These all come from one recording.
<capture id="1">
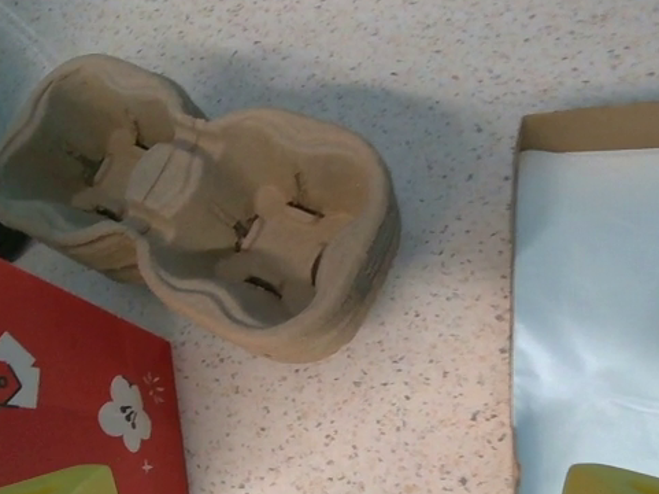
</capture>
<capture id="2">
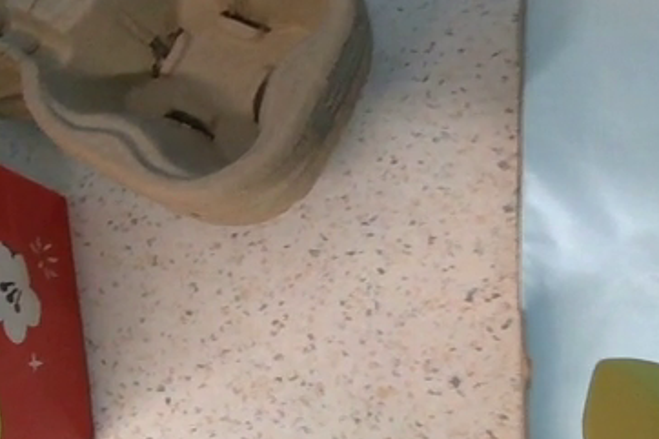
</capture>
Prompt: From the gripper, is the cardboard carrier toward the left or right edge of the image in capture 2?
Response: Left.

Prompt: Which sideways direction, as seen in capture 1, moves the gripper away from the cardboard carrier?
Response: Right.

